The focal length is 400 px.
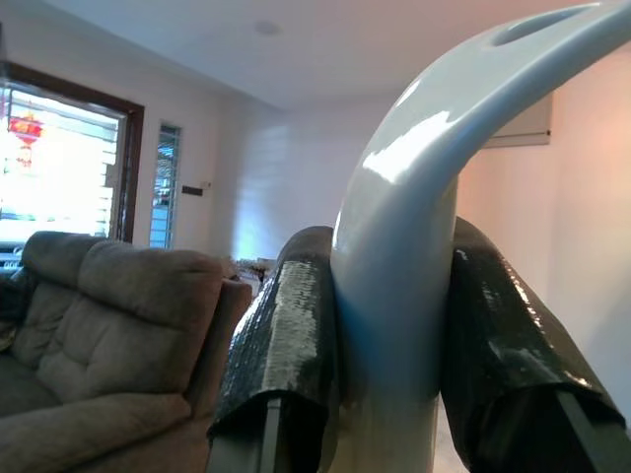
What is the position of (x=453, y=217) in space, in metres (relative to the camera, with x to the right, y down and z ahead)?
(0.022, -0.002, 0.063)

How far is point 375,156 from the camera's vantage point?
68 mm

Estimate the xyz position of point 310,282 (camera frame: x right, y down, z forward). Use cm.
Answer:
(-0.1, 0.9, 6.7)

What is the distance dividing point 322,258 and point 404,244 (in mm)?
17

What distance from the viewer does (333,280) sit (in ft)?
0.229

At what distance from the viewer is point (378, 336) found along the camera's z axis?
2.67 inches

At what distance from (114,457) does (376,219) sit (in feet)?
3.550

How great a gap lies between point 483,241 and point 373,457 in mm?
48

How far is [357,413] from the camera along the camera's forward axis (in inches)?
3.01

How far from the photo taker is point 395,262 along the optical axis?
6.2 cm

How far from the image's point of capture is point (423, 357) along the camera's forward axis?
70 millimetres

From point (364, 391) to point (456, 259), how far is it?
3.0 centimetres

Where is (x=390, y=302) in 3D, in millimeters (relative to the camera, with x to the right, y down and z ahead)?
(12, 12, 65)

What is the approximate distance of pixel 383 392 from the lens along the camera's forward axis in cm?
7.3

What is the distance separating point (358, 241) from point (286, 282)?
0.014m

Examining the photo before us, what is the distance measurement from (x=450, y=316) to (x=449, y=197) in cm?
2.1

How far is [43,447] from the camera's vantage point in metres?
0.816

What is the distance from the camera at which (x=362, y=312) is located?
0.067 meters
